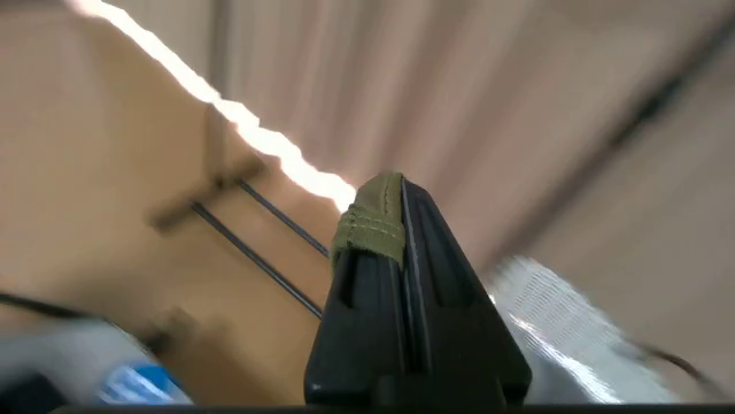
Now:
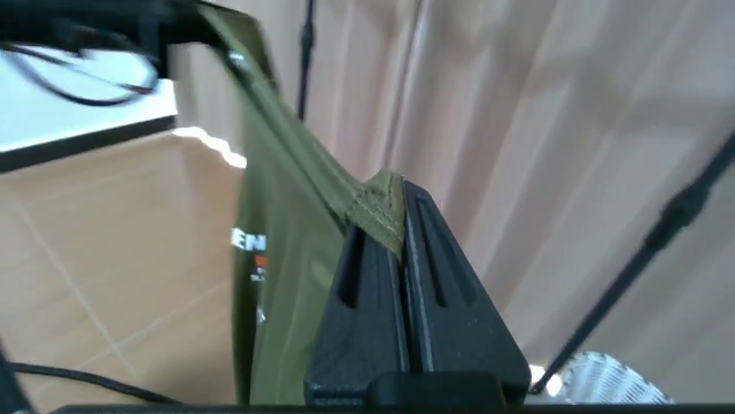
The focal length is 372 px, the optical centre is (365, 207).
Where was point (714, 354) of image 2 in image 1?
[626, 266]
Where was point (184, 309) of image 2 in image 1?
[87, 210]
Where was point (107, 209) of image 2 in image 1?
out of view
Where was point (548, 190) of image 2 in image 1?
[505, 94]
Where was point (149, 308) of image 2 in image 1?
[41, 207]
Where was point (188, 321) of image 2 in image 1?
[93, 222]
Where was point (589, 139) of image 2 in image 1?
[559, 36]
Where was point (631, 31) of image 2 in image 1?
out of view
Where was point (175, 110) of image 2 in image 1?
out of view
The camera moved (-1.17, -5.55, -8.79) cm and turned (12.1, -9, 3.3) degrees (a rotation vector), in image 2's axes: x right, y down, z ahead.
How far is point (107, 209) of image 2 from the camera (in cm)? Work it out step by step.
In image 1: out of view, so can't triangulate
Depth by eye ≈ 137.3 cm
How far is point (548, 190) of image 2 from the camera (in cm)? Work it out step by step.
In image 1: (505, 94)
Lens distortion: small
With the camera's turn undone = (505, 94) rotated by (-12.1, 9, -3.3) degrees = (564, 161)
Parallax in y = 161 - 190 = -29 px
Pixels from centre = 161 - 207 = -46 px
Depth = (focal length × move down - pixels from centre × move ahead) / parallax = (372 × (-5.55) - (-46) × (-8.79)) / (-29) = (-2064.6 - 404.34) / (-29) = -2468.94 / (-29) = 85.1 cm
